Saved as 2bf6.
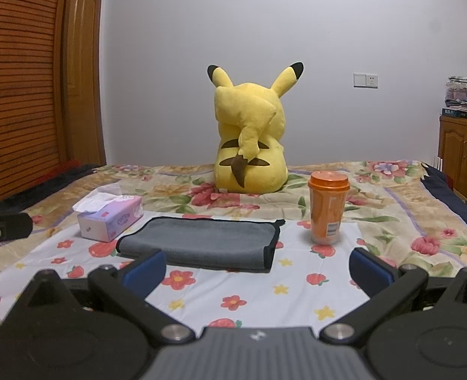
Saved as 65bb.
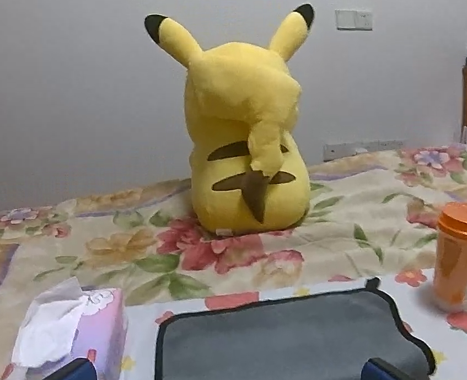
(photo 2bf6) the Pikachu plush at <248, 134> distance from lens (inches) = 32
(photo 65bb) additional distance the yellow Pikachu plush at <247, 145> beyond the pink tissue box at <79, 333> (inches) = 12
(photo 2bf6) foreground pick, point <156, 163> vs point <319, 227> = point <319, 227>
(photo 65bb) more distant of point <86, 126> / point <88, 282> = point <86, 126>
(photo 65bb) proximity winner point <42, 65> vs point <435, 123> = point <42, 65>
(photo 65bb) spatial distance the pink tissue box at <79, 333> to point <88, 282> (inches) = 11
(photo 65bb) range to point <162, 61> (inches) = 64
